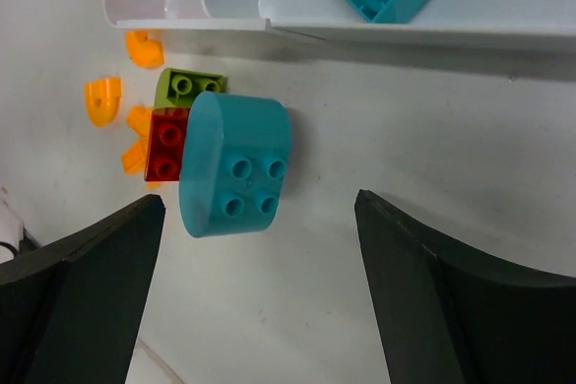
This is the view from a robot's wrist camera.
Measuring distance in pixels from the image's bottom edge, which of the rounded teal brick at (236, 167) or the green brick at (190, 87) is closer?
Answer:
The rounded teal brick.
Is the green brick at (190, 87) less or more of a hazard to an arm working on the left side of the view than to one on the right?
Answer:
More.
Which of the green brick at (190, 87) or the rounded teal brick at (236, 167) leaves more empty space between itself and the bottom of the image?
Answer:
The green brick.
